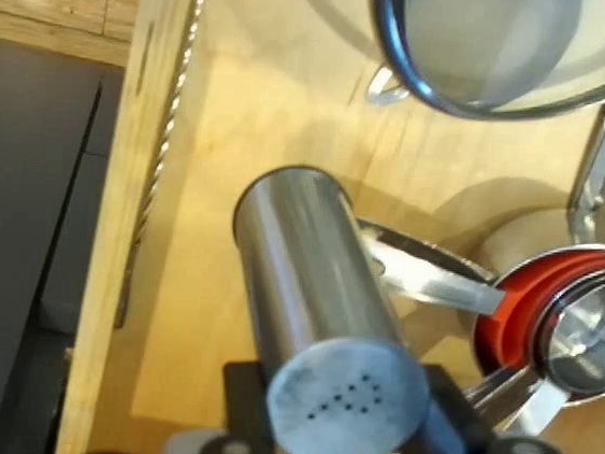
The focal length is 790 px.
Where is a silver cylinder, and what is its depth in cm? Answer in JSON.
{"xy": [347, 397], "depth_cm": 15.9}
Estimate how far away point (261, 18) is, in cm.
31.7
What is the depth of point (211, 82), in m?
0.331
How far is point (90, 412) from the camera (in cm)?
31.6
